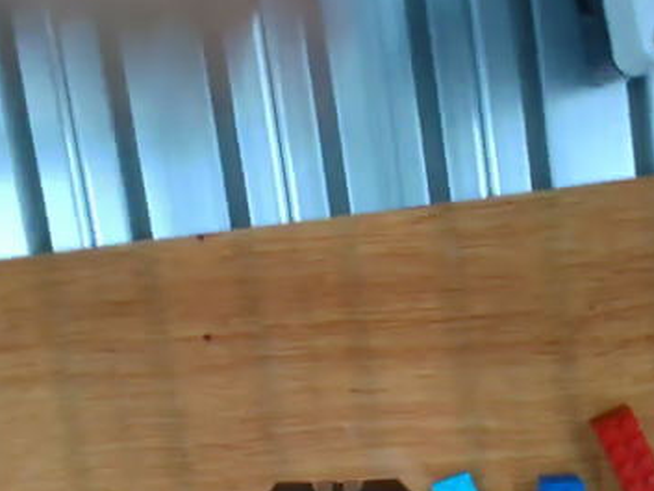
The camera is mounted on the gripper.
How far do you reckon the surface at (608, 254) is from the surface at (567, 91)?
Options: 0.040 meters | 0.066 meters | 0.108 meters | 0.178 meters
0.066 meters
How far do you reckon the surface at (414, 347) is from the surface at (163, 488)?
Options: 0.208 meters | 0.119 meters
0.119 meters
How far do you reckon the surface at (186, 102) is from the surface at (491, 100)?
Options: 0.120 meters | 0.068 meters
0.120 meters
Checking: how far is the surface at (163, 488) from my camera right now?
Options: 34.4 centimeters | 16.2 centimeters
34.4 centimeters
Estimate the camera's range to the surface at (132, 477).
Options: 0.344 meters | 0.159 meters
0.344 meters
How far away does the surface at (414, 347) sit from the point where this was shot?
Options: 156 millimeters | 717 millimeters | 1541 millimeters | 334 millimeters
334 millimeters
